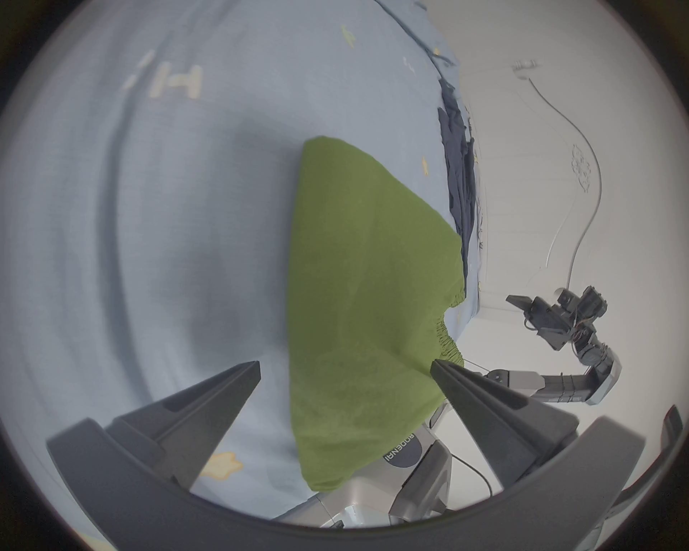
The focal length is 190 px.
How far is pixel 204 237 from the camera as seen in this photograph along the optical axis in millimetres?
80

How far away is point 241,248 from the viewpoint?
9.5cm

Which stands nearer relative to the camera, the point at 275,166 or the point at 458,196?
the point at 275,166

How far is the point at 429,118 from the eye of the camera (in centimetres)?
29.1

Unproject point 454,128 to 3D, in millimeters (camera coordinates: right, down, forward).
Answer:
(317, -424, 396)

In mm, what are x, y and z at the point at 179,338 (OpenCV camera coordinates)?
(-84, 32, 72)

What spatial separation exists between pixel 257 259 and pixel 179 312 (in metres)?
0.05

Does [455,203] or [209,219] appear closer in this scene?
[209,219]

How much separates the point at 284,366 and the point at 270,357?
14 millimetres

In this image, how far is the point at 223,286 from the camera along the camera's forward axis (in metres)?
0.09

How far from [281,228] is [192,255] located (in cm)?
5.4

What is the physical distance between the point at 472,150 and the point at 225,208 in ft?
2.48

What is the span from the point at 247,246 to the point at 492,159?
1.13 m

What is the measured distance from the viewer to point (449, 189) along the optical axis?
370 mm

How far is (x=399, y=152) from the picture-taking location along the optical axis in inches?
8.16

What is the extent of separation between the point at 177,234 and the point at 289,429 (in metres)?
0.16

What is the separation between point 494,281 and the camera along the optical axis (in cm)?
74.2

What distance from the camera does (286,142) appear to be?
0.11m

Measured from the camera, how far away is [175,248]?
7.0 cm

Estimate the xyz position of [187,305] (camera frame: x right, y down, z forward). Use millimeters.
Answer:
(-79, 15, 76)

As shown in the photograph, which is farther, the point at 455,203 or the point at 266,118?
the point at 455,203

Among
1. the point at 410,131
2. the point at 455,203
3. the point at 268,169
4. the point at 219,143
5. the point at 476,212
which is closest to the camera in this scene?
the point at 219,143

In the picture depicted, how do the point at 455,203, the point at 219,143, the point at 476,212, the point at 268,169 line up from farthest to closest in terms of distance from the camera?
the point at 476,212, the point at 455,203, the point at 268,169, the point at 219,143
